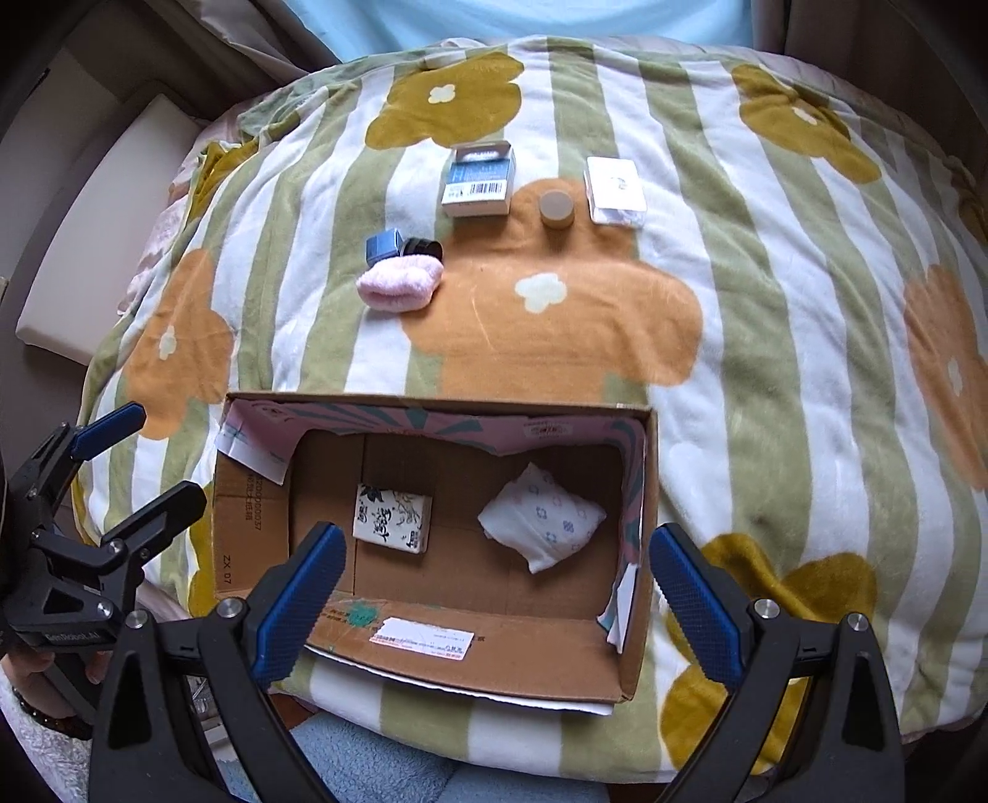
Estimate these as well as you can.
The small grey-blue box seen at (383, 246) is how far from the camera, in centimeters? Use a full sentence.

The distance from the camera to the small grey-blue box seen at (383, 246) is 36 cm.

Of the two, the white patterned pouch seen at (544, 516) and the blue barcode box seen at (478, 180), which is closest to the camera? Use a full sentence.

Of the white patterned pouch seen at (544, 516) and the blue barcode box seen at (478, 180), the shallower in depth is the white patterned pouch.

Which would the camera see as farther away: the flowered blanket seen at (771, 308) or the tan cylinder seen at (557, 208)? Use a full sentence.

Of the two, the flowered blanket seen at (771, 308) and the tan cylinder seen at (557, 208), the farther is the tan cylinder.

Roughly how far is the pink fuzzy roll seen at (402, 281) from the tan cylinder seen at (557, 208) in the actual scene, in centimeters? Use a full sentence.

Going straight from the pink fuzzy roll seen at (402, 281) to the tan cylinder seen at (557, 208) covers 16 cm.

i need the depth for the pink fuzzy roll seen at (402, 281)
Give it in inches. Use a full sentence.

The distance between the lens and the pink fuzzy roll seen at (402, 281) is 13 in.

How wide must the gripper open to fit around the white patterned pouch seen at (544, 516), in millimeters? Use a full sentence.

In reality, the white patterned pouch seen at (544, 516) is 69 mm wide.

